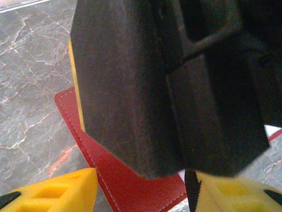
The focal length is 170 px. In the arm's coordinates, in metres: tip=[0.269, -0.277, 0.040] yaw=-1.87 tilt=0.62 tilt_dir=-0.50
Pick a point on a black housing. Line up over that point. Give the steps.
Black housing: pixel (167, 88)
Spot straight below the gripper: (136, 161)
Error right in the picture: about -0.003 m
Error up in the picture: about 0.029 m
Picture right, in the arm's axes = (cos(yaw), sin(yaw)) = (cos(-1.87), sin(-1.87)) = (-0.295, -0.956)
Picture up, in the arm's axes = (-sin(yaw), cos(yaw)) = (0.956, -0.295)
Move = error right * picture right + error up * picture up = -0.003 * (-0.295, -0.956) + 0.029 * (0.956, -0.295) = (0.029, -0.006) m
New position = tip + move = (0.269, -0.277) + (0.029, -0.006) = (0.298, -0.283) m
Length of the move = sqrt(0.029^2 + (-0.006)^2) = 0.030 m
Lined up before moving (within 0.02 m)? 0.030 >= 0.02, so no
